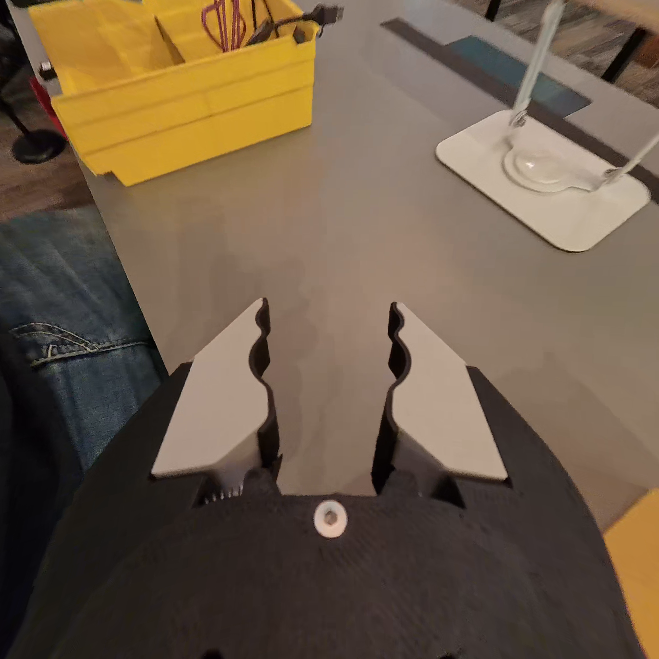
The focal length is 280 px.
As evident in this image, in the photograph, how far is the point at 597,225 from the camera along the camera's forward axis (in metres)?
0.318

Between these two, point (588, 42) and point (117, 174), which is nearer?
point (117, 174)

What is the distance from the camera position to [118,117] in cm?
28.2

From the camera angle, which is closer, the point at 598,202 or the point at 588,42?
the point at 598,202

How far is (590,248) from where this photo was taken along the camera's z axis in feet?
1.010

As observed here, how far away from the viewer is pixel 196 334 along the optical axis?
26.7 cm

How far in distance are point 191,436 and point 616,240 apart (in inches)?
17.86

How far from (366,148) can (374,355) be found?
29.9 centimetres

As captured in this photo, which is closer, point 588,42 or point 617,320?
point 617,320

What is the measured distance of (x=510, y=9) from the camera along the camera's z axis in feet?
6.706

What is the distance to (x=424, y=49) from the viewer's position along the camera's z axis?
1.601 ft

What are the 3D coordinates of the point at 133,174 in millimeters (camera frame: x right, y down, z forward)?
(-239, -189, 337)

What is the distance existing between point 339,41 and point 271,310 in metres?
0.555

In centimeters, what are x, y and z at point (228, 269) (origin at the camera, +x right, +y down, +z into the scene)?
(-11.0, -6.5, 29.9)

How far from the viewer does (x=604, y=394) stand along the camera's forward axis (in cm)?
24.3

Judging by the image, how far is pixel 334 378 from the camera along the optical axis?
0.250 m

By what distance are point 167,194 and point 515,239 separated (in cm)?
42.0
